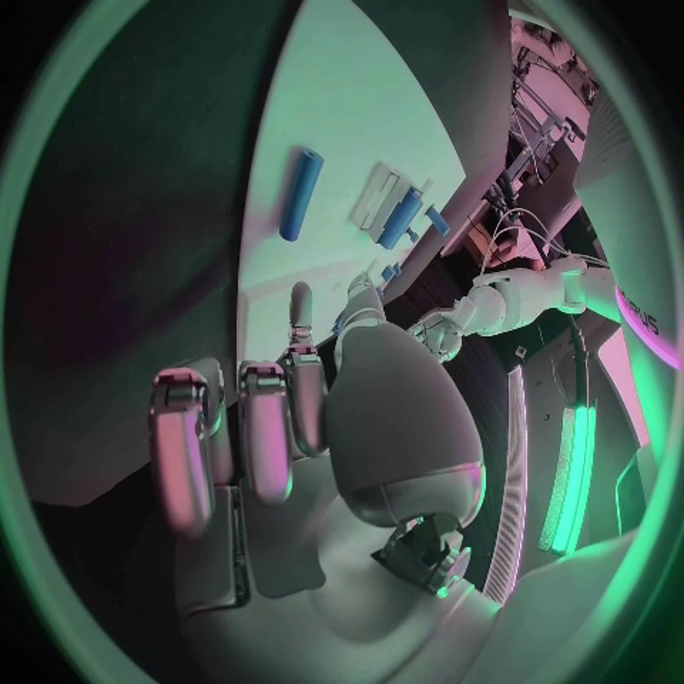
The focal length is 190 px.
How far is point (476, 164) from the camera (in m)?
0.26
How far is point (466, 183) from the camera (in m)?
0.31
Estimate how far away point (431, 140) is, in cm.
14.5
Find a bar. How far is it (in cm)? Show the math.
Pixel: (301, 193)
Endpoints: (285, 238), (314, 151)
Size in pixels = √((314 - 285)² + (238 - 151)²) = 92 px
Physical size ≈ 4.8 cm
Depth = focal length × physical size / size in pixels = 190 × 4.8 / 92 = 9.9 cm
